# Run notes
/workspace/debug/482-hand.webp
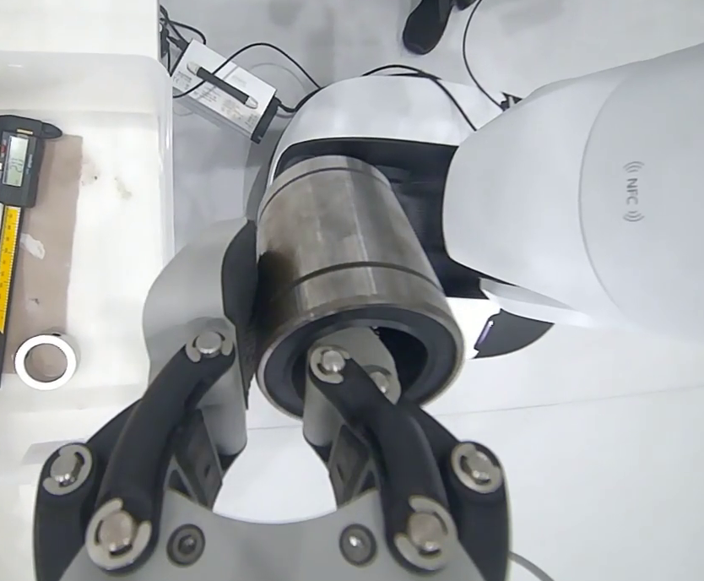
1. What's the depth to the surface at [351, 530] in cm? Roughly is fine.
7 centimetres
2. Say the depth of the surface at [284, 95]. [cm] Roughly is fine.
105 centimetres
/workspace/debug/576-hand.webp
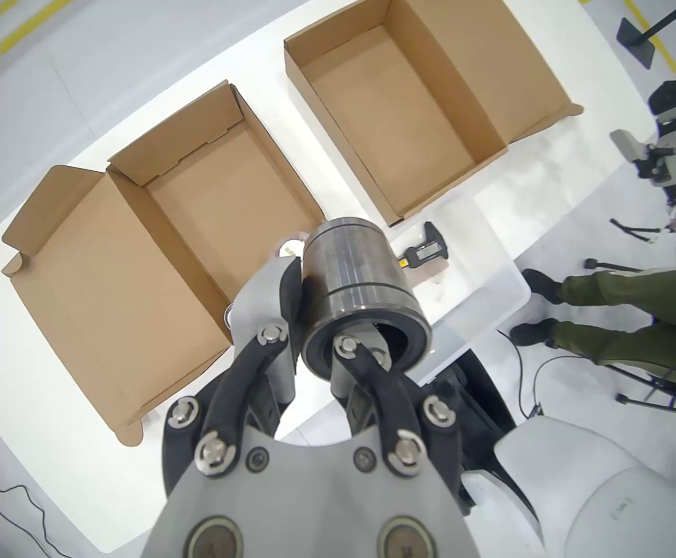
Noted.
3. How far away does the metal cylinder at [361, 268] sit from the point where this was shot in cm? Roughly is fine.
12 centimetres
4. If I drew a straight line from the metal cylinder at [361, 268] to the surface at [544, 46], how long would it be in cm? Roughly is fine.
73 centimetres
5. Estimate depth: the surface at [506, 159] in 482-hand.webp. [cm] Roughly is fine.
38 centimetres
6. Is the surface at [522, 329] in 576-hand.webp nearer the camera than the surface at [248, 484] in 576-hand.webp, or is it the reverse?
the surface at [248, 484] in 576-hand.webp
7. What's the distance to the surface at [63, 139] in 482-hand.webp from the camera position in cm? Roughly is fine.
30 centimetres
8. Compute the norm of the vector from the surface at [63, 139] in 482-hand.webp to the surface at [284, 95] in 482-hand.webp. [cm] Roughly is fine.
84 centimetres
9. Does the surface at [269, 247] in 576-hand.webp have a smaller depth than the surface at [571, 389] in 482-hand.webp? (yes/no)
yes
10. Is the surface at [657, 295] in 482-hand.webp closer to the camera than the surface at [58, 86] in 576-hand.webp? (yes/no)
yes
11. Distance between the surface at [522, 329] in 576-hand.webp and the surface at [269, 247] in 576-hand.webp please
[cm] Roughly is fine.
134 centimetres
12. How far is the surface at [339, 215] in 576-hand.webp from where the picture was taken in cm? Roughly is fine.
43 centimetres
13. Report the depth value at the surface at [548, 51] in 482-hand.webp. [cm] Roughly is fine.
131 centimetres
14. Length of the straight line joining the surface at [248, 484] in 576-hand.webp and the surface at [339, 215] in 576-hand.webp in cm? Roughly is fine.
41 centimetres
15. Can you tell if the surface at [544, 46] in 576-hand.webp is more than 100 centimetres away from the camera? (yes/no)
no
